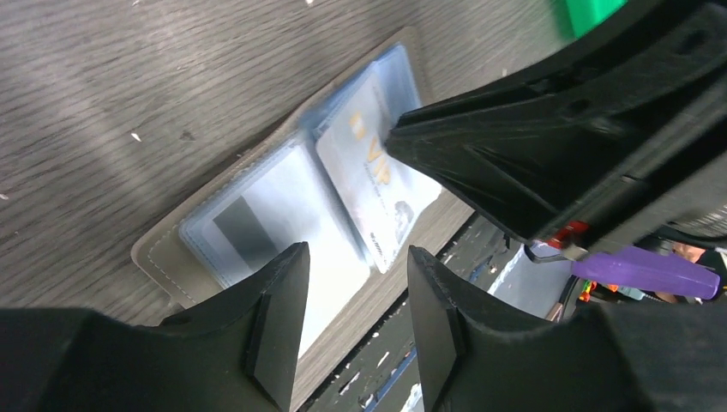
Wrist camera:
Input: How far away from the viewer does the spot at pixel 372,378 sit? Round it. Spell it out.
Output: Twenty-six centimetres.
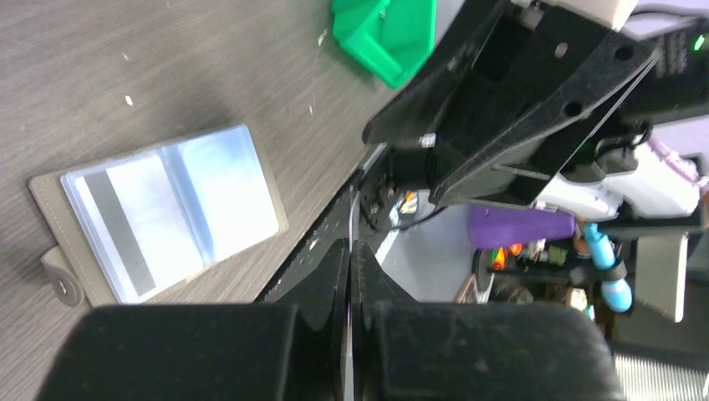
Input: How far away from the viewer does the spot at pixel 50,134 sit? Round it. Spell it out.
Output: Twenty-one centimetres.
